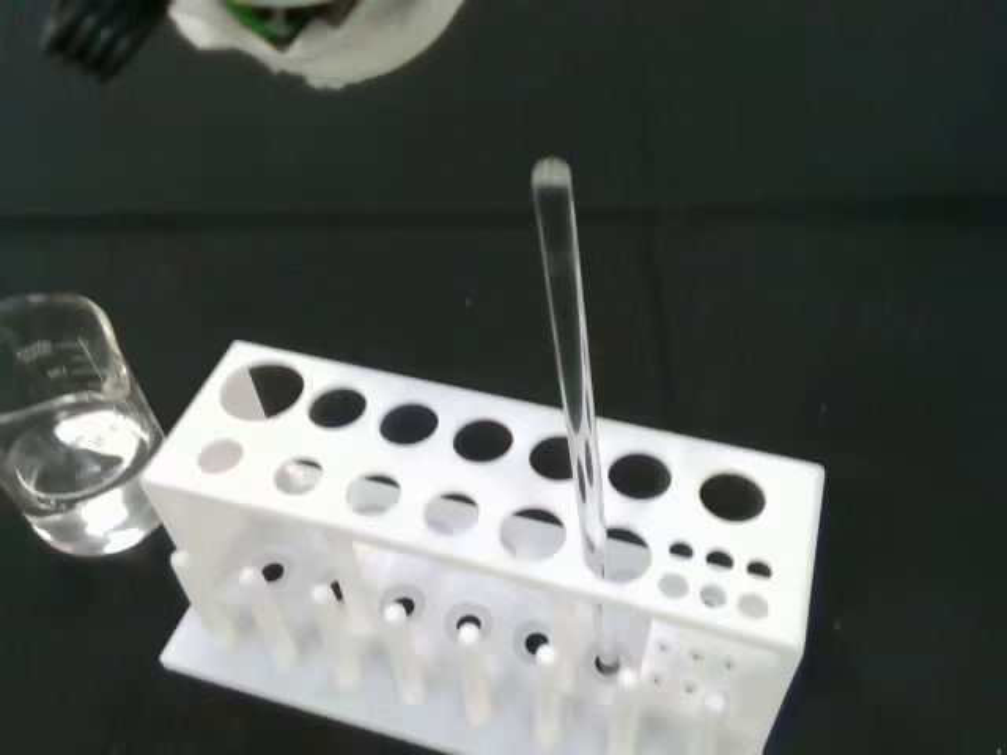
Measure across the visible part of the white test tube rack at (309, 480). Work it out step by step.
Actual size ≈ 22.7 cm
Opposite edges: (156, 507), (803, 643)
Apparent size = √((803 - 156)² + (643 - 507)²) = 661 px
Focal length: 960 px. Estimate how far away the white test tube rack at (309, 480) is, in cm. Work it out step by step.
Distance from the camera = focal length × actual size / apparent size = 960 × 22.7 / 661 = 33.0 cm
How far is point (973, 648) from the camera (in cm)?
37.8
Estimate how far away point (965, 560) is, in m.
0.403
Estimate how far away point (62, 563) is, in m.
0.418
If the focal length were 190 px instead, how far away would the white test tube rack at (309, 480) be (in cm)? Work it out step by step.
Distance from the camera = focal length × actual size / apparent size = 190 × 22.7 / 661 = 6.5 cm
